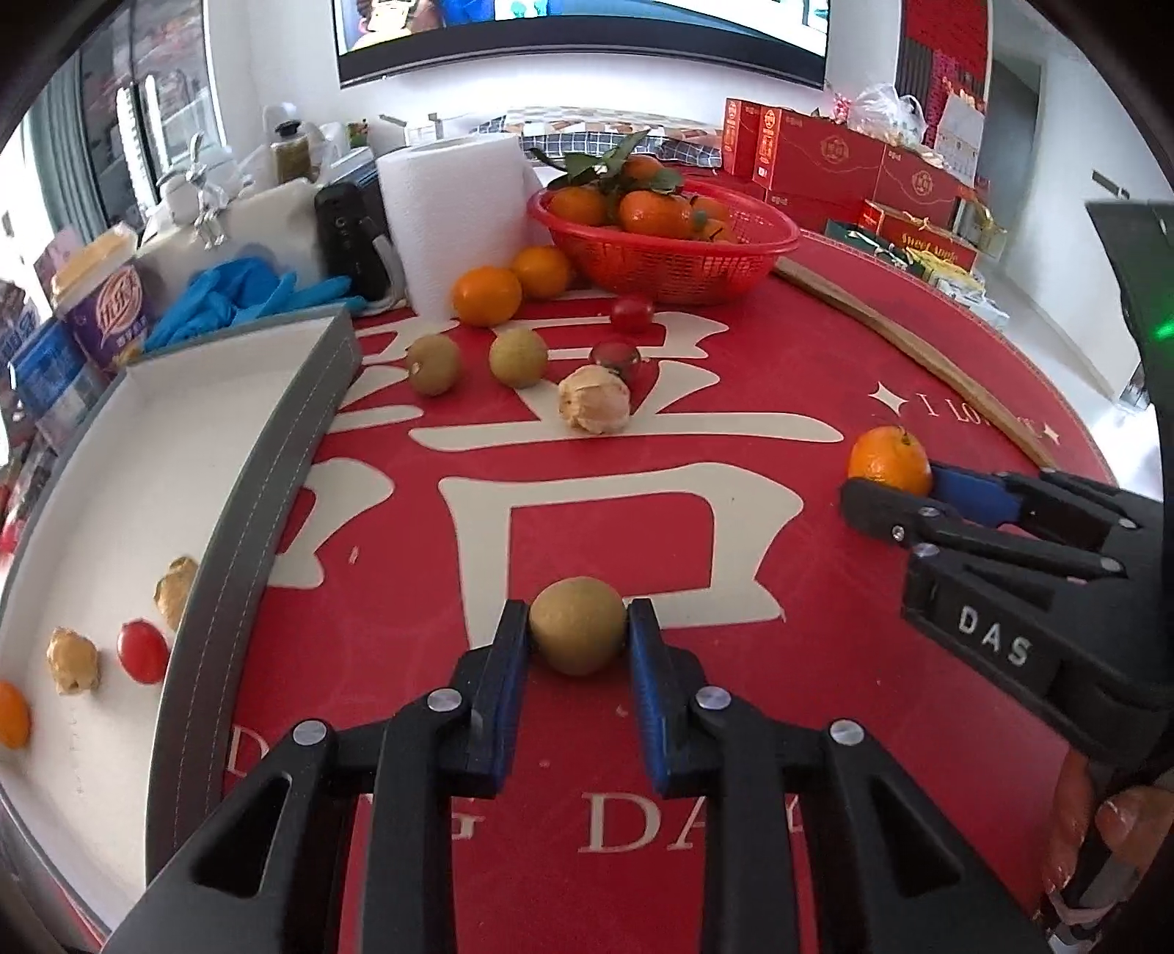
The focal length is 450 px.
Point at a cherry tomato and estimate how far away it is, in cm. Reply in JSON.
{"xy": [633, 312], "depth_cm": 21.0}
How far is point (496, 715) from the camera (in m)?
0.08
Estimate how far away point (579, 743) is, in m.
0.11
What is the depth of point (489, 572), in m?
0.14
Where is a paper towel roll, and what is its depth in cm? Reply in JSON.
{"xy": [454, 197], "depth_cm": 18.2}
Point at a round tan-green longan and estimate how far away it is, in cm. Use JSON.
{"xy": [577, 617], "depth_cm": 10.6}
